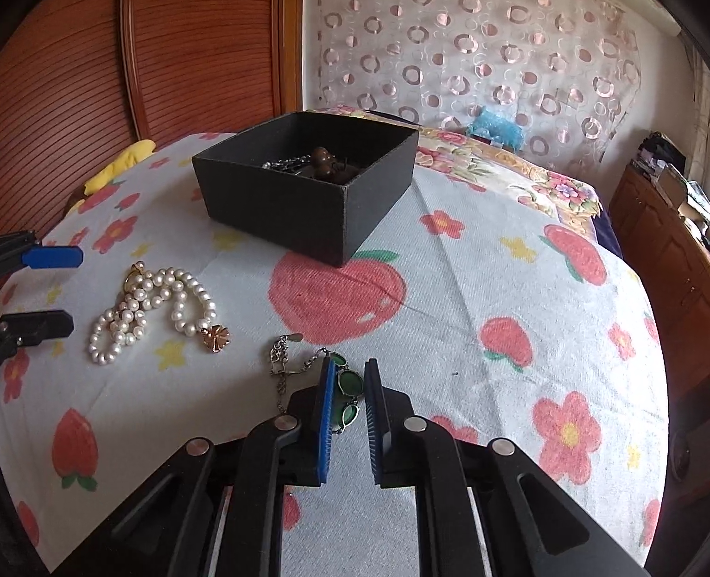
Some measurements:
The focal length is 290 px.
nearer item, point column 211, row 282 vs point column 558, row 383: Point column 558, row 383.
point column 320, row 214 observed depth: 15.0 cm.
spatial distance point column 375, row 457 to the fruit-print cloth near column 467, row 309: 11.1 cm.
